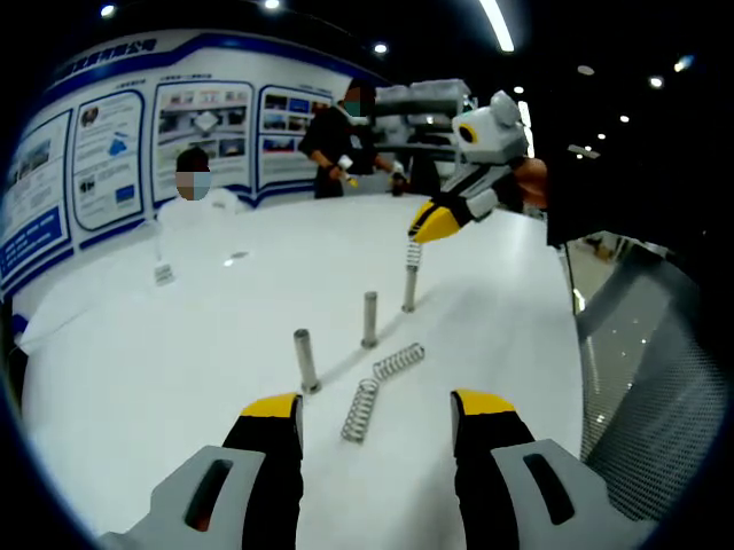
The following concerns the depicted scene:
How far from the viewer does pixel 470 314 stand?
0.964 feet

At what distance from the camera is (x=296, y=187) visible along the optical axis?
93.65 inches

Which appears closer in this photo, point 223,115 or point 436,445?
point 436,445

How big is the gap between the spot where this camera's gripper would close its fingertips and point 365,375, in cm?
9.1

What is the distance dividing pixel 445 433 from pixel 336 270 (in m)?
0.306

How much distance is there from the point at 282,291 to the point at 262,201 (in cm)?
219.3

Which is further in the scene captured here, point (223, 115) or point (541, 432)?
point (223, 115)

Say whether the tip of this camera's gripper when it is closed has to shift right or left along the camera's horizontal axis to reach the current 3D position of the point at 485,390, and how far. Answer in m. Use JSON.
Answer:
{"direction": "right", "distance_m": 0.097}

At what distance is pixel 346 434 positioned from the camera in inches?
5.52

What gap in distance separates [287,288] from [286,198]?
2.310m

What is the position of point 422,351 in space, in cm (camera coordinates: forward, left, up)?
(22.4, -4.9, -6.7)

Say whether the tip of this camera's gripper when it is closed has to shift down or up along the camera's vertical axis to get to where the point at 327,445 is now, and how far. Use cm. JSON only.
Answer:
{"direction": "down", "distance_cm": 5.4}

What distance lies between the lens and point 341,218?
2.606 feet

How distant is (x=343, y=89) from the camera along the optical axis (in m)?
2.286

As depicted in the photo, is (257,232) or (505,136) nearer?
(505,136)

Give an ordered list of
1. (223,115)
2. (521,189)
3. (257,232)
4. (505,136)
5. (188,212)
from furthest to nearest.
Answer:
(223,115)
(188,212)
(257,232)
(521,189)
(505,136)

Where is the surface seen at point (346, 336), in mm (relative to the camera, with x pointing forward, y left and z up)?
(249, 26, -58)

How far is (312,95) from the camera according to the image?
202.8cm

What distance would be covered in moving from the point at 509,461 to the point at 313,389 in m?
0.164

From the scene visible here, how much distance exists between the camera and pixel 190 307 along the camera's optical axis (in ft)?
0.888

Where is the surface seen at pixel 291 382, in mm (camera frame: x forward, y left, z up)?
(187, 68, -86)

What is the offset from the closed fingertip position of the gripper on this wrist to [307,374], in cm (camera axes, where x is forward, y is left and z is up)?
(5.6, 5.2, -1.2)

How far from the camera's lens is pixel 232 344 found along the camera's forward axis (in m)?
0.221

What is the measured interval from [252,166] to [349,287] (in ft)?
7.181

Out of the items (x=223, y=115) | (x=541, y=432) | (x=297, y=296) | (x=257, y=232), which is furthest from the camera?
(x=223, y=115)

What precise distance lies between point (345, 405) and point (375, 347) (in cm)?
7.5

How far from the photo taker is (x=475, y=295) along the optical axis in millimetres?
341
